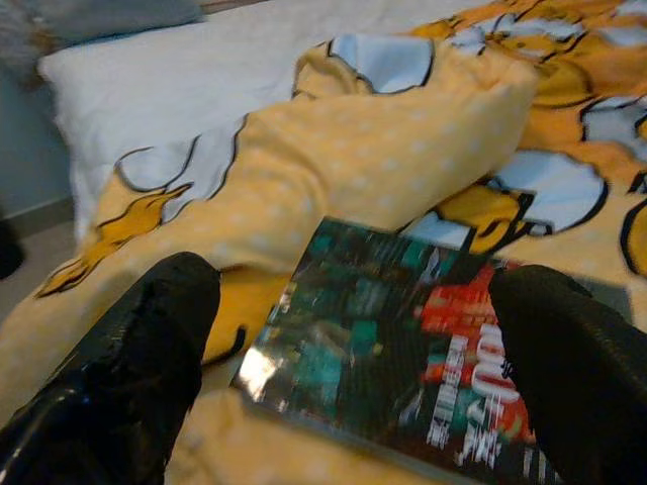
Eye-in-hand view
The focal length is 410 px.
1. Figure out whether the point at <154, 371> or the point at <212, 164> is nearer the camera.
the point at <154, 371>
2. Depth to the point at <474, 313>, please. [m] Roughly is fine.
0.24 m
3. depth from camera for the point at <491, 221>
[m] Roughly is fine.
0.31 m
